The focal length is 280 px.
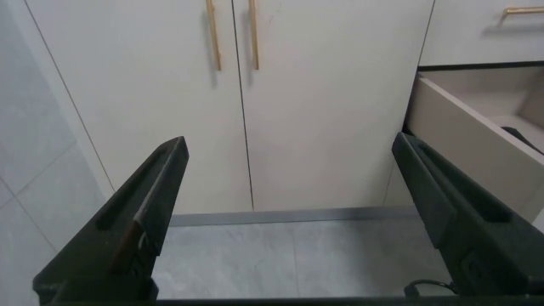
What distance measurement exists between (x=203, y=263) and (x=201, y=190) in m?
0.256

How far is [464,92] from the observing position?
2.184ft

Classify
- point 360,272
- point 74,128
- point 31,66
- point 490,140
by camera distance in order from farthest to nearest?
point 360,272
point 74,128
point 31,66
point 490,140

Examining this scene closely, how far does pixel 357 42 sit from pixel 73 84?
2.092 feet

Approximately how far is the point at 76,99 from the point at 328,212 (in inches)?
32.13

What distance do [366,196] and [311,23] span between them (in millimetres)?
545

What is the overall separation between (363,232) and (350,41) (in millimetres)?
646

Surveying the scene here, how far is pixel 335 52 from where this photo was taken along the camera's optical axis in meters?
0.601

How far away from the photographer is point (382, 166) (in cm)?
79.6

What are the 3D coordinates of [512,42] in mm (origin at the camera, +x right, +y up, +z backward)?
(524, 252, -602)

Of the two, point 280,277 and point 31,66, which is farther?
point 280,277

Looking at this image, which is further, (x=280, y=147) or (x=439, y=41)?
(x=280, y=147)

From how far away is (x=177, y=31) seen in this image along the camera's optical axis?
562 millimetres

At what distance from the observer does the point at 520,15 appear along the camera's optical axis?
1.882 feet

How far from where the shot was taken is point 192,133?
0.707 m

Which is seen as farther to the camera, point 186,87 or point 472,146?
point 186,87

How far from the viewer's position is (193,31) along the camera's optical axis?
56.2cm

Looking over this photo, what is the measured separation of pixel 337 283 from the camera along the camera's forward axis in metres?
0.830

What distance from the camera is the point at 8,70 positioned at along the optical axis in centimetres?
52.5

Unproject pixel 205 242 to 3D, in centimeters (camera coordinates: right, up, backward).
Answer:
(-23.3, -29.7, -95.8)

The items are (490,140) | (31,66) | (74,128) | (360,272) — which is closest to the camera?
(490,140)

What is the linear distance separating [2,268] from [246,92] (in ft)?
1.914

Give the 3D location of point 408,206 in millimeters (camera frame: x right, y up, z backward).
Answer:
(476, -175, -969)
